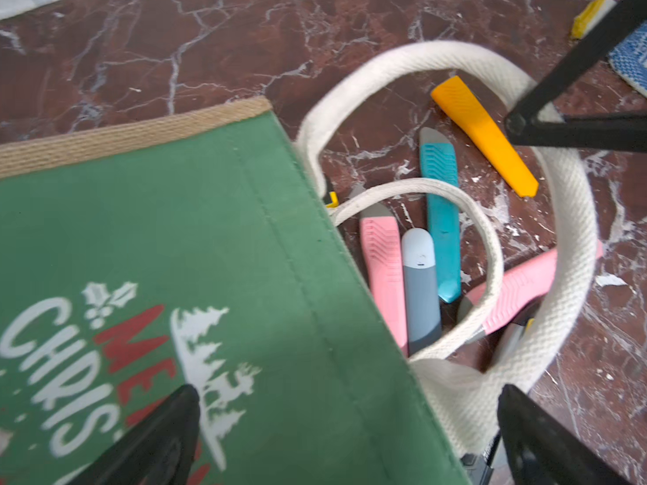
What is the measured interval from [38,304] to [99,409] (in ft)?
0.167

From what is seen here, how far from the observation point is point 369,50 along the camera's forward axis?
0.327m

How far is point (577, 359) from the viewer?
232 millimetres

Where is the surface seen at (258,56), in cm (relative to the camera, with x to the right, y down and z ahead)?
(-7.0, -19.4, 33.1)

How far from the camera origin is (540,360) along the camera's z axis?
11.3cm

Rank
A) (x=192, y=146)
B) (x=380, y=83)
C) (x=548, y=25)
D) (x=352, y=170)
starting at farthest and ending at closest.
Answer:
1. (x=548, y=25)
2. (x=352, y=170)
3. (x=192, y=146)
4. (x=380, y=83)

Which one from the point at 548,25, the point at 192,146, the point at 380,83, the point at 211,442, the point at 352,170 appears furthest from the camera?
the point at 548,25

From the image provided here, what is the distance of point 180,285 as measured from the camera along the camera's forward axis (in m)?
0.139

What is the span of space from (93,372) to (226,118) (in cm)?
13.0

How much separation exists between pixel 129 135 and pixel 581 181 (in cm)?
22.7

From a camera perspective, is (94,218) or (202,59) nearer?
(94,218)

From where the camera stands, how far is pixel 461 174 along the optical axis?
0.282 meters

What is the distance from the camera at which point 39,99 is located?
1.085ft

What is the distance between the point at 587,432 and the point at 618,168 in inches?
9.38

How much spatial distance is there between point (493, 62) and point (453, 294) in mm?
168

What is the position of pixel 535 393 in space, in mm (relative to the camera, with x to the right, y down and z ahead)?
(174, 115, 228)

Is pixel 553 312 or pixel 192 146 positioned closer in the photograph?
pixel 553 312

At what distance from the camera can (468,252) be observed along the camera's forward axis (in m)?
0.263

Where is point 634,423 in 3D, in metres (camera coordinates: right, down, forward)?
(0.250, 0.136, 0.217)

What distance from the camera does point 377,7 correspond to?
0.343 m

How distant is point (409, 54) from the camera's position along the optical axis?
0.459ft

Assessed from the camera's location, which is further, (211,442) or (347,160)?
(347,160)

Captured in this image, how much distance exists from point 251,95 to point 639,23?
30.4 centimetres
